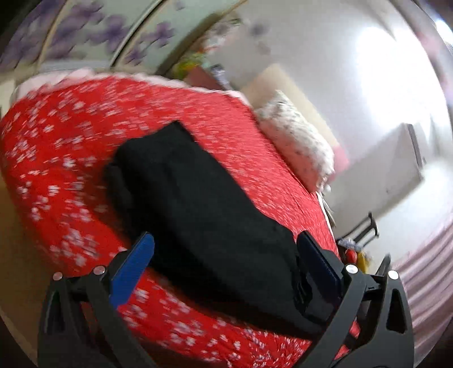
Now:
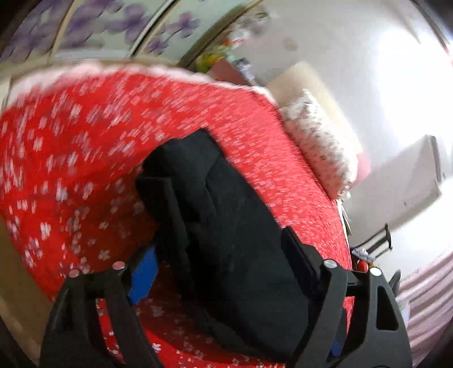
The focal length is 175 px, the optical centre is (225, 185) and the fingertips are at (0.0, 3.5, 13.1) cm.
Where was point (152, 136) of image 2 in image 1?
[138, 126]
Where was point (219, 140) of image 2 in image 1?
[194, 134]
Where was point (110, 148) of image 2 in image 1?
[107, 133]
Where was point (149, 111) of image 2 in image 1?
[135, 107]
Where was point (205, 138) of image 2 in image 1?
[177, 130]
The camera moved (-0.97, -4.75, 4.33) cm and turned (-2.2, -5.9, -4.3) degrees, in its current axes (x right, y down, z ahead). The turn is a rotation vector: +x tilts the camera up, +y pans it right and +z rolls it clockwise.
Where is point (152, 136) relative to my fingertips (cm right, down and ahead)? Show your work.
Match in image 1: (138, 126)
Lens distortion: too large to triangulate
Depth by eye ~ 20.2 cm
Right of the camera ~ -9.3 cm
Down from the camera ~ -6.2 cm
Offset = (right, down, depth) - fingertips = (-9.3, -6.2, 20.2) - (0.0, 3.5, 13.1) = (-9.3, -9.7, 7.1) cm
Is that point where the fingertips would close? no
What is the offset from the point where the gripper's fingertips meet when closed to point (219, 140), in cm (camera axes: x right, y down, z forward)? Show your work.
Match in image 1: (194, 134)
Lens distortion: too large to triangulate
Depth by eye ~ 35.4 cm
Right of the camera ~ -1.2 cm
Down from the camera ~ -9.5 cm
Offset = (right, down, depth) - fingertips = (-1.2, -9.5, 35.4) - (0.0, 3.5, 13.1) = (-1.2, -13.0, 22.3) cm
Is that point where the fingertips would close? no
